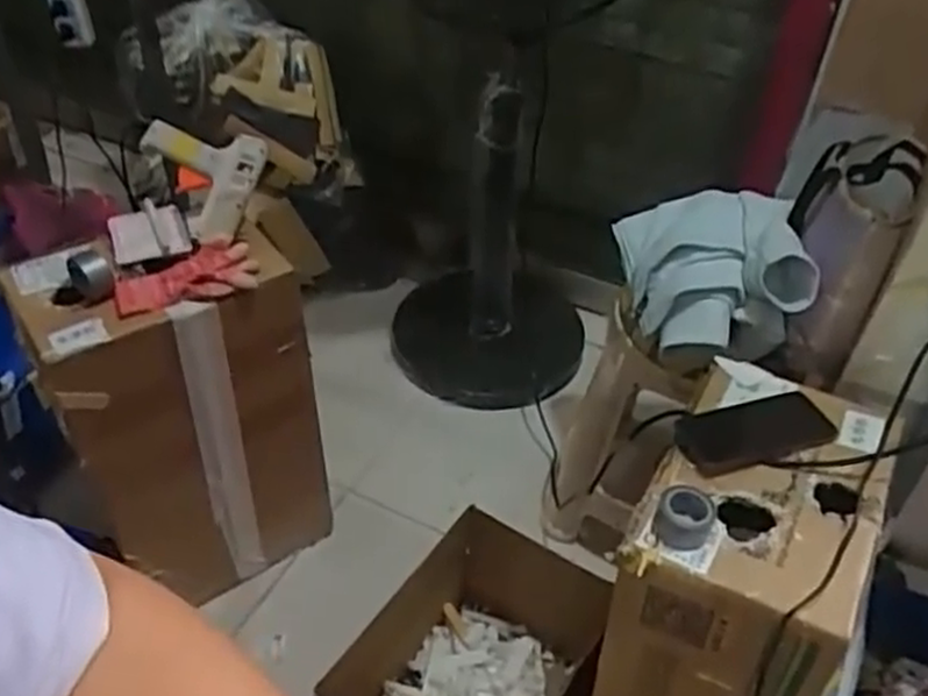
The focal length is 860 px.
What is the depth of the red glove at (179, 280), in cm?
107.8
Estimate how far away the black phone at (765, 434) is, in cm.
93.8
